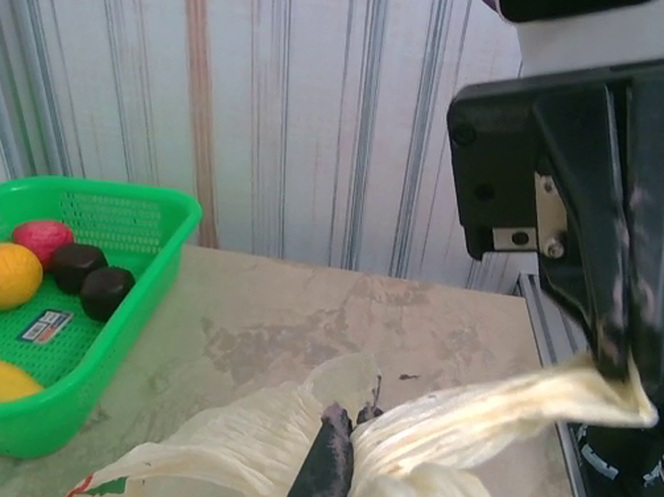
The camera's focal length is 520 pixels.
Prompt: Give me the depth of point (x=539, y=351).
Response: 0.597 metres.

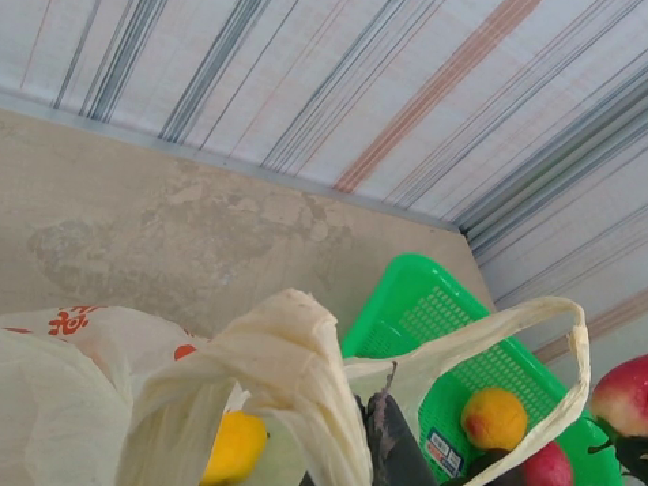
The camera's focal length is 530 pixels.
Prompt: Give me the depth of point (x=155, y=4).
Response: 0.505 metres.

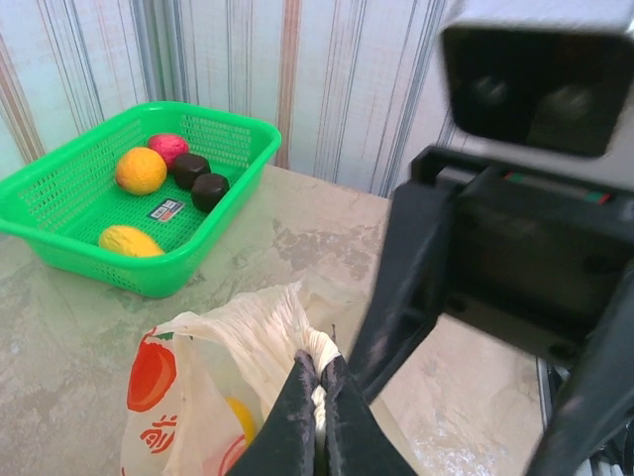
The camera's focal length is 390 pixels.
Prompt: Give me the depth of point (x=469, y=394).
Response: 0.421 metres.

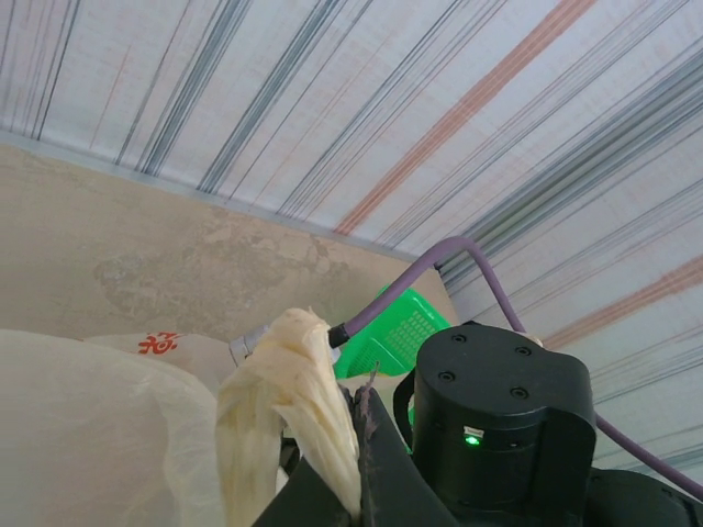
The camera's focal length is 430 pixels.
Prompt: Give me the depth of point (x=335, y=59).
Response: 0.523 metres.

